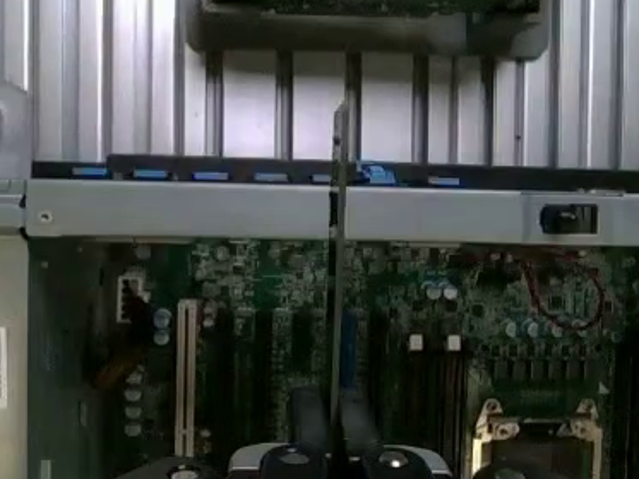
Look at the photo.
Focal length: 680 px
The point at (179, 33): less than 0.84 m from camera? Return a boolean.
Answer:
True
Please report the distance between the lens and the point at (12, 89). (in metres) Answer in a sentence.
Answer:
The range from the camera to the point at (12, 89) is 0.231 m.
I'd like the distance from the camera to the point at (429, 406). (in metres) Answer in a sentence.
Answer:
The point at (429, 406) is at a depth of 0.379 m.
Estimate the distance between the camera and the point at (281, 467). (in metres) Answer in a sentence.
Answer:
Along the camera's viewing axis, the point at (281, 467) is 0.108 m out.
How far is the point at (211, 57) located from the point at (151, 279) in metres? Answer in a sentence.
Answer:
Between the point at (211, 57) and the point at (151, 279), the distance is 0.128 m.
